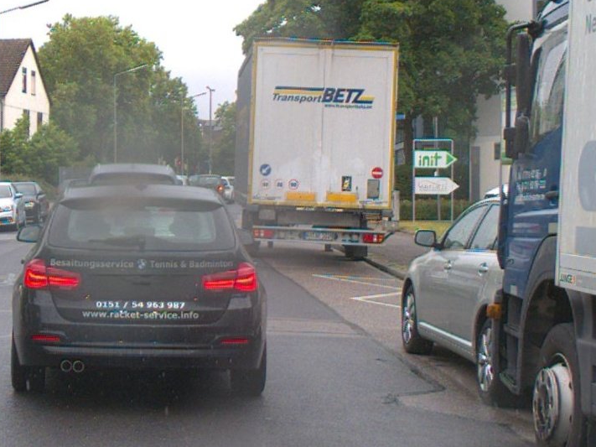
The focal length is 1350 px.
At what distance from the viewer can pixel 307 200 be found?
943 inches

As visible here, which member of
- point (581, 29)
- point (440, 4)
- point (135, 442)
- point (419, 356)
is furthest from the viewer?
point (440, 4)

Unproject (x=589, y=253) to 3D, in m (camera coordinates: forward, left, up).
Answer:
(6.59, -1.35, -0.13)

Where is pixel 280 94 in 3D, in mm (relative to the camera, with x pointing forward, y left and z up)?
(23833, 314, 2152)

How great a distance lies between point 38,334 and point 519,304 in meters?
2.95

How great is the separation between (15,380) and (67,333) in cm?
78

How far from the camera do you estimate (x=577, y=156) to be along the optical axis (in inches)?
268

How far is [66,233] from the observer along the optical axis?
8.57m

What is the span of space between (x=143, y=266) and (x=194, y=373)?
1086 mm

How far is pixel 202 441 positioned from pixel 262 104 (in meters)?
16.2

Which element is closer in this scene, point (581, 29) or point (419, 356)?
point (581, 29)

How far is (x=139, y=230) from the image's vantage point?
9.22 m

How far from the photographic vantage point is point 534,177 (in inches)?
317

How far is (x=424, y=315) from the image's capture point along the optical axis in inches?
488

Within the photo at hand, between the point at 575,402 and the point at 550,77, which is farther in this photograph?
the point at 550,77

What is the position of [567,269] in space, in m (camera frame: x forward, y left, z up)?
(6.82, -1.29, -0.21)

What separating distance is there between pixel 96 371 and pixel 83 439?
0.84 meters

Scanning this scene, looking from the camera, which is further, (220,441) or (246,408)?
(246,408)

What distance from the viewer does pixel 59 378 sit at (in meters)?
8.48

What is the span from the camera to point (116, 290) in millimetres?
8593

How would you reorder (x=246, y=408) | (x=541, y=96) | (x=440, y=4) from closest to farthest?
(x=541, y=96), (x=246, y=408), (x=440, y=4)

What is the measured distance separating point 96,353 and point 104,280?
458mm

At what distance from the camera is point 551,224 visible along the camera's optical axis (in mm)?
7711
